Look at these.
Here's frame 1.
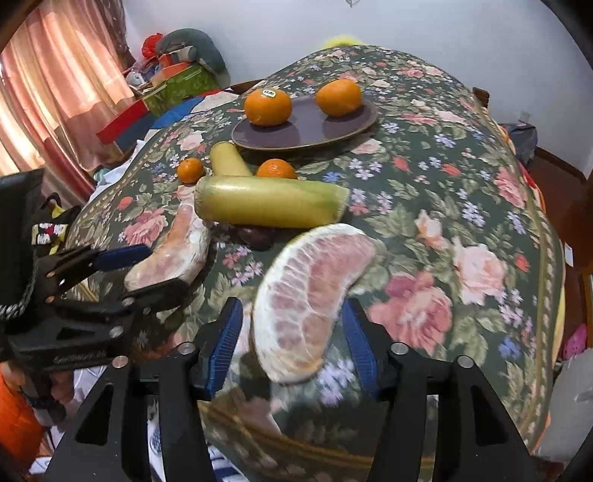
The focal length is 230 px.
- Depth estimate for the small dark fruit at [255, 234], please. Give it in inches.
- 6.9 inches
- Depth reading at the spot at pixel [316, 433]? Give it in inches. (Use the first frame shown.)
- 3.8 inches
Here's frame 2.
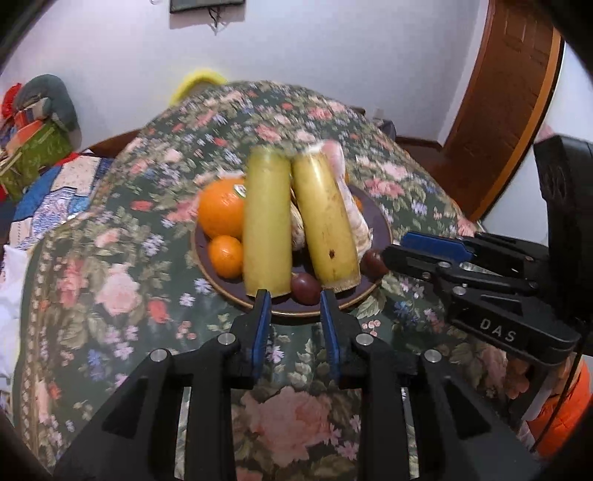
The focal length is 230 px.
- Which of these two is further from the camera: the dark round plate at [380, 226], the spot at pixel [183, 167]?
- the spot at pixel [183, 167]
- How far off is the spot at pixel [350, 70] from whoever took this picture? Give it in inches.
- 46.6 inches
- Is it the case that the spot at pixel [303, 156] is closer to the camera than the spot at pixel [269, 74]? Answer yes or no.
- yes
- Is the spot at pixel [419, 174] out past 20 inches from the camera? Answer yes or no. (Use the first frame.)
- no
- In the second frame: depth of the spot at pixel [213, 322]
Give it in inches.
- 6.3 inches
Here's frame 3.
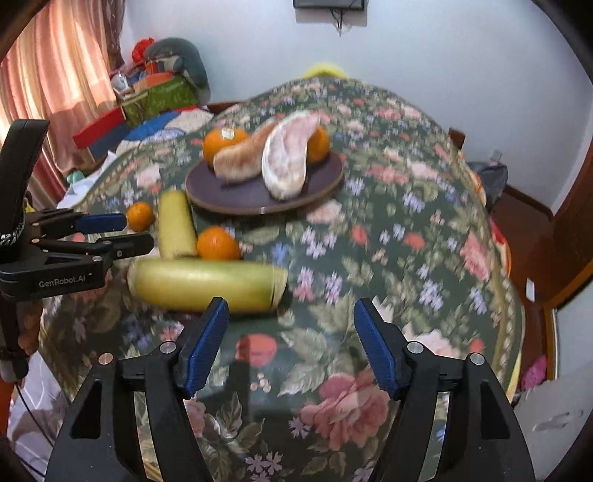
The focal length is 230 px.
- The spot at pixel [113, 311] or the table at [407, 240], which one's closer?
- the spot at pixel [113, 311]
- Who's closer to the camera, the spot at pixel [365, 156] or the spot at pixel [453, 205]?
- the spot at pixel [453, 205]
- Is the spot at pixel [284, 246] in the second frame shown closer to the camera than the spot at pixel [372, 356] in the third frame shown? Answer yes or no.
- no
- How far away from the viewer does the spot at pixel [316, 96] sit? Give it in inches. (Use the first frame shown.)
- 10.9 inches
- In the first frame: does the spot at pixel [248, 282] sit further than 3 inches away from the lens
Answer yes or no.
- yes
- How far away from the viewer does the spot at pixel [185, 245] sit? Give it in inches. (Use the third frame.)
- 7.0 inches
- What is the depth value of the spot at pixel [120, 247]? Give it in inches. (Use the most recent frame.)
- 5.4 inches
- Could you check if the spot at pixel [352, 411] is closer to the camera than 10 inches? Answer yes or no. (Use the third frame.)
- yes
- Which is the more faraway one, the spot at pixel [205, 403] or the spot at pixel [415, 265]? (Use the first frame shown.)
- the spot at pixel [415, 265]
